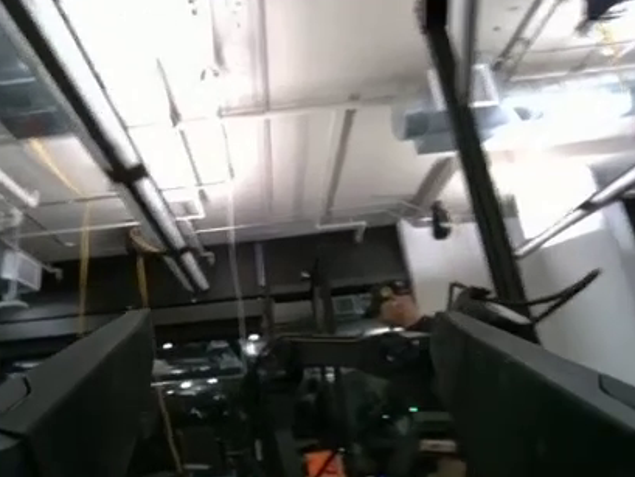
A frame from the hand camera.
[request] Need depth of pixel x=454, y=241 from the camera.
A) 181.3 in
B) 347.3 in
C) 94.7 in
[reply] A) 181.3 in
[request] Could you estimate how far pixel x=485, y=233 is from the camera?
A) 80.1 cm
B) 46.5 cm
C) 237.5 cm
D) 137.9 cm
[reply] A) 80.1 cm
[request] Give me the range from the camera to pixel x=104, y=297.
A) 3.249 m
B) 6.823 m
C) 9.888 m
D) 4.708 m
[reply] D) 4.708 m
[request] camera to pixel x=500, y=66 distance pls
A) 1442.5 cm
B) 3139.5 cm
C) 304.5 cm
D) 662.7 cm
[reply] C) 304.5 cm
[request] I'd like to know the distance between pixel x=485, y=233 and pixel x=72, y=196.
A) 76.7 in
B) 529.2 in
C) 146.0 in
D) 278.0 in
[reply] C) 146.0 in
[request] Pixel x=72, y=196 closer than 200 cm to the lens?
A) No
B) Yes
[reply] A) No
